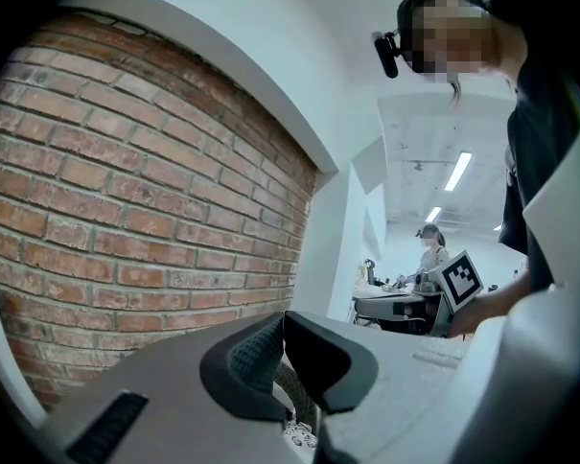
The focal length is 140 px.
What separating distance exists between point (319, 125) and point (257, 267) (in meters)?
0.595

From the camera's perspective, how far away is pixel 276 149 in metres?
0.530

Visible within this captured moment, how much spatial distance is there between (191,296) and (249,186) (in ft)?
1.220

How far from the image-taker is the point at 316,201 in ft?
2.413

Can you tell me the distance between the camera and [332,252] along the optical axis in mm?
628

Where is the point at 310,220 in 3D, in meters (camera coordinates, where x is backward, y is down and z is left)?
(-0.730, -0.056, -0.102)

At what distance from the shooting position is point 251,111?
417mm

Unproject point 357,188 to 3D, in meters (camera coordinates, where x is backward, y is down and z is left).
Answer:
(-0.764, -0.248, -0.379)

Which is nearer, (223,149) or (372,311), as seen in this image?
(372,311)

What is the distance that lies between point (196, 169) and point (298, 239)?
509 mm

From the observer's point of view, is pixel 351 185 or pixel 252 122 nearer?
pixel 252 122

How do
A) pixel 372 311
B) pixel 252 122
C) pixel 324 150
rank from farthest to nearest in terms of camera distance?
pixel 324 150, pixel 252 122, pixel 372 311

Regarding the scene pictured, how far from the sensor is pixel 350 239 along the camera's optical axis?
698 mm

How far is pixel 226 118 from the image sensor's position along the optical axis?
0.353 m

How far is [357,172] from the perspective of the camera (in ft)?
2.497

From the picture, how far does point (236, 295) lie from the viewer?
17.04 inches

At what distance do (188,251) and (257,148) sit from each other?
0.397 m

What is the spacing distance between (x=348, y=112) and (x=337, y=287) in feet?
2.550

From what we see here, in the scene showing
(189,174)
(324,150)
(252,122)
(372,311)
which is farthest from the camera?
(324,150)

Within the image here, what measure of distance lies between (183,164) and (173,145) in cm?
5.5

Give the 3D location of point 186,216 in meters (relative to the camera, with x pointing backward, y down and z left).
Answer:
(-0.307, -0.040, 0.253)

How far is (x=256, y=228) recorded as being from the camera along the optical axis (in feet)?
1.597

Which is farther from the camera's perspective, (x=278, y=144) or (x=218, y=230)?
(x=278, y=144)
